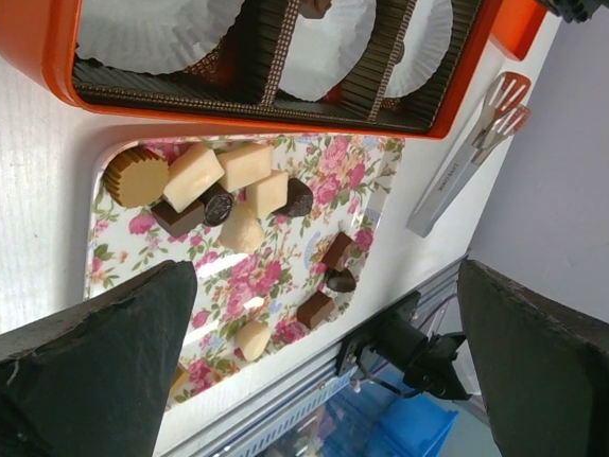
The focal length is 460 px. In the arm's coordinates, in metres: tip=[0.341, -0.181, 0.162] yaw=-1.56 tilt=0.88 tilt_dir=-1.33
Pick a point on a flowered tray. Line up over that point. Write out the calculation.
Flowered tray: pixel (256, 286)
Spot straight below the gripper: (99, 120)
Error right in the picture ≈ 0.072 m
Error up in the picture ≈ -0.183 m
Picture right, in the arm's axes = (cos(yaw), sin(yaw)) = (cos(-1.56), sin(-1.56)) = (0.011, -1.000)
Picture up, in the arm's axes = (-sin(yaw), cos(yaw)) = (1.000, 0.011)
Move = error right × picture right + error up × picture up = 0.072 × (0.011, -1.000) + (-0.183) × (1.000, 0.011) = (-0.182, -0.074) m
New position = tip + move = (0.341, -0.181) + (-0.182, -0.074) = (0.159, -0.255) m
Distance to move = √((-0.182)² + (-0.074)²) = 0.196 m
Lined up already (within 0.02 m)? 0.196 ≥ 0.02, so no
